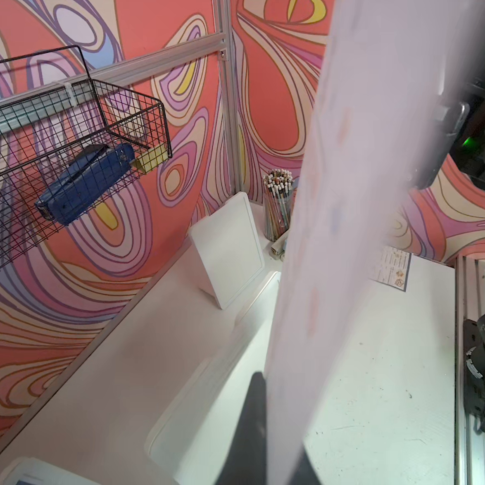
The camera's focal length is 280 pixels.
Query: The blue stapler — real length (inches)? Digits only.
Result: 5.7
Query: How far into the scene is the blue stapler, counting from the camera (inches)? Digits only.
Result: 14.9
